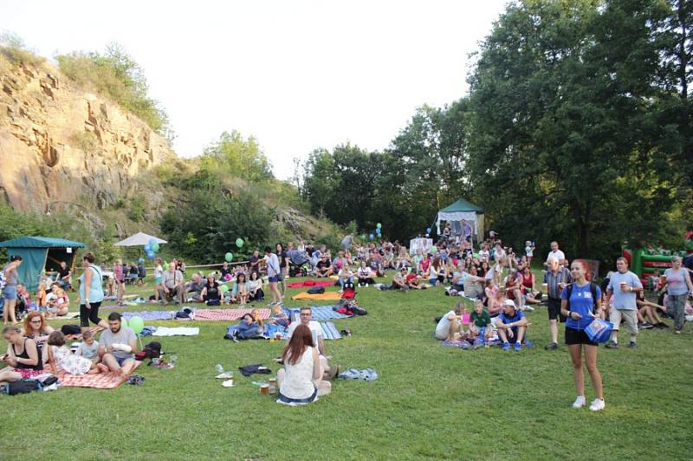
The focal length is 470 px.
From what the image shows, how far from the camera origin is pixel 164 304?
44.6 feet

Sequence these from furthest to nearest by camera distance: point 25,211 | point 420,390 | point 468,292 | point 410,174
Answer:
point 410,174, point 25,211, point 468,292, point 420,390

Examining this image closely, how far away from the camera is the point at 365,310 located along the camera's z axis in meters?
11.8

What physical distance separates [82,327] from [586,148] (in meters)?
17.6

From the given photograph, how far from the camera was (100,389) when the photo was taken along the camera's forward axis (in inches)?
238

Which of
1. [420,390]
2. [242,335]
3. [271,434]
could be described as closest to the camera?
[271,434]

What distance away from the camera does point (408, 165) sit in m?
39.7

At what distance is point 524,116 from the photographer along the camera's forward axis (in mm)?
23734

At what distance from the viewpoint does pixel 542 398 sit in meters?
5.57

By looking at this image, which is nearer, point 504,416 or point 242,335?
point 504,416

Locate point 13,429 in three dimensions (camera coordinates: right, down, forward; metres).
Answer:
(-3.34, 2.00, 4.71)

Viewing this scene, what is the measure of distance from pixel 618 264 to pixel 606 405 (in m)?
3.40

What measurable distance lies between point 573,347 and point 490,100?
2108 centimetres

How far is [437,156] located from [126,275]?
89.4 ft

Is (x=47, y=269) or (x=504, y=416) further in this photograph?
(x=47, y=269)

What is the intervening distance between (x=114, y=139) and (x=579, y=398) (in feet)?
99.1

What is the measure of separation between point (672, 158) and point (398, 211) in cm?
2326

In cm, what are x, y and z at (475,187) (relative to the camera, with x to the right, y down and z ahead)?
(915, -305, 3338)

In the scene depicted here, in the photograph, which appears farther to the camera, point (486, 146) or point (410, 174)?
point (410, 174)

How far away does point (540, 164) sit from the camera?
23.2 meters

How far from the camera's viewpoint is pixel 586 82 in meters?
18.7

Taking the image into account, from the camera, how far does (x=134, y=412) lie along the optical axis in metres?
5.21

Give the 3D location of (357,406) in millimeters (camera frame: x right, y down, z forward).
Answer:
(123, 1994, 5309)
